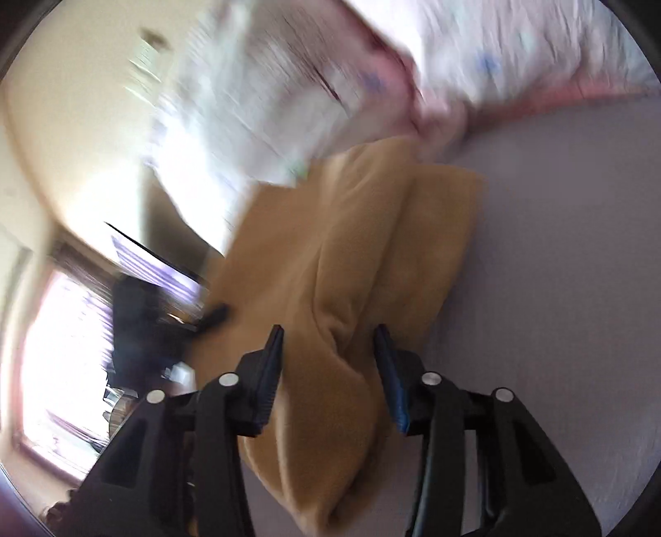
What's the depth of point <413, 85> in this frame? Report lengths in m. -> Approximately 0.195 meters.
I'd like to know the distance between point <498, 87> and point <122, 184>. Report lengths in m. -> Approximately 1.012 meters.
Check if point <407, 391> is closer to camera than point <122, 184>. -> Yes.
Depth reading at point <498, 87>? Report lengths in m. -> Approximately 0.130 meters.
